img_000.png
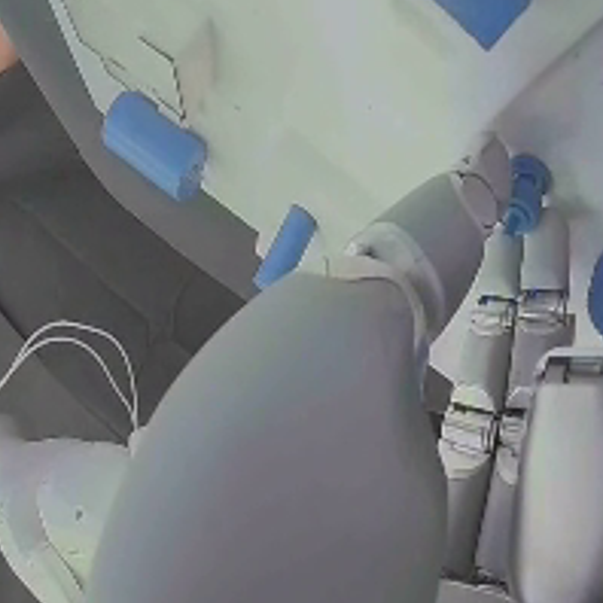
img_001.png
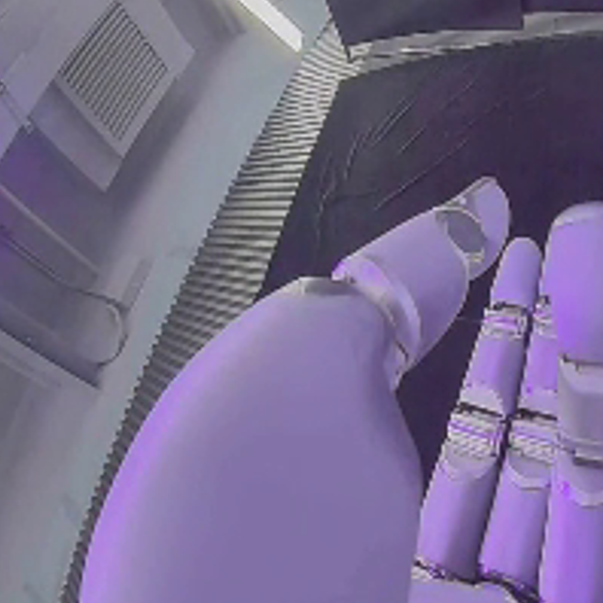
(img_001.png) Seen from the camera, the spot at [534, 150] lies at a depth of 86 centimeters.
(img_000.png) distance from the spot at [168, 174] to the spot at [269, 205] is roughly 6 centimeters
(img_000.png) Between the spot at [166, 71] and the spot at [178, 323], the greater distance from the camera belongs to the spot at [178, 323].
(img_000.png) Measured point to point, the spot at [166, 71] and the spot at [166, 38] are 1 centimeter apart.
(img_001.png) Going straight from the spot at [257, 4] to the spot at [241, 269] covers 104 centimeters.
